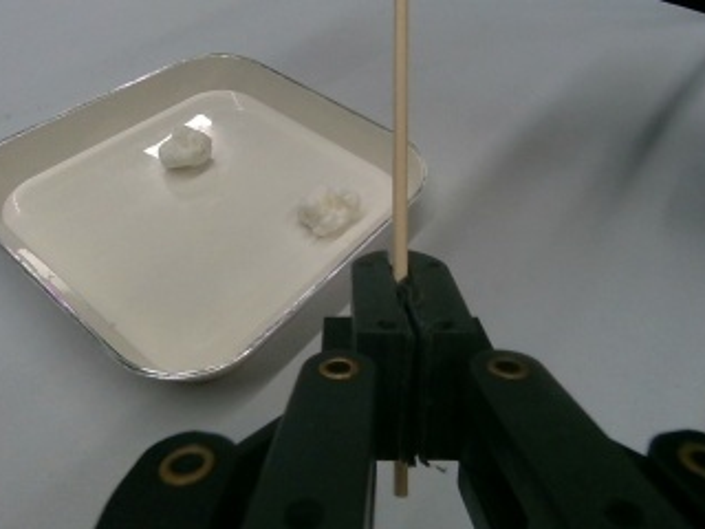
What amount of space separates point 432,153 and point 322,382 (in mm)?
197

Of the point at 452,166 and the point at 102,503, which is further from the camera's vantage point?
the point at 452,166

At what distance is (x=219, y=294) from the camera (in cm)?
17.7

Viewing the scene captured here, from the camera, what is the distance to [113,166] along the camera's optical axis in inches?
8.47

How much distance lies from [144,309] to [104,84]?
0.521 feet

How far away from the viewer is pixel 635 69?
0.320m

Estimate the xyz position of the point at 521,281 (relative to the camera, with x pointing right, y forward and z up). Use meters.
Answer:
(0.069, 0.195, -0.007)

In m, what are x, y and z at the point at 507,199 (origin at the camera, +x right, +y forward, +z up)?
(0.073, 0.227, 0.031)

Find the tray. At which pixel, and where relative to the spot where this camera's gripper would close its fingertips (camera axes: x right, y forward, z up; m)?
[45,166], offset (-0.146, 0.096, 0.050)

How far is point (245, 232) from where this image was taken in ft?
0.647

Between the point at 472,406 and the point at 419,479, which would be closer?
the point at 472,406

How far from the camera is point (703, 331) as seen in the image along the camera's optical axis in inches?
7.36

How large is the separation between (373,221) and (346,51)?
15.4 cm

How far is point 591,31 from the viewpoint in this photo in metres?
0.352

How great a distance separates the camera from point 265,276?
0.604ft

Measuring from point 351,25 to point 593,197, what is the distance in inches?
8.02

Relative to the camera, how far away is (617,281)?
20.0cm

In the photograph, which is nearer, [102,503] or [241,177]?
[102,503]
